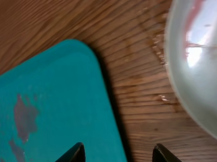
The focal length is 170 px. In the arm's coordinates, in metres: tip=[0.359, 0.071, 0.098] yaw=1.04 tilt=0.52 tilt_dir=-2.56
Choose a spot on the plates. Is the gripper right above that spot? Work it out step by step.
Plates: pixel (211, 81)
Spot straight below the gripper: (161, 104)
Offset right in the picture ≈ 0.047 m
Offset up in the picture ≈ 0.031 m
Picture right, in the arm's axes = (cos(yaw), sin(yaw)) = (cos(1.04), sin(1.04)) = (0.506, 0.862)
Picture up, in the arm's axes = (-sin(yaw), cos(yaw)) = (-0.862, 0.506)
Move = offset right × picture right + offset up × picture up = 0.047 × (0.506, 0.862) + 0.031 × (-0.862, 0.506) = (-0.003, 0.056) m
Target = tip + move = (0.359, 0.071) + (-0.003, 0.056) = (0.356, 0.127) m
Distance to move = √((-0.003)² + 0.056²) = 0.056 m
Lined up (within 0.02 m)? 0.056 ≥ 0.02, so no
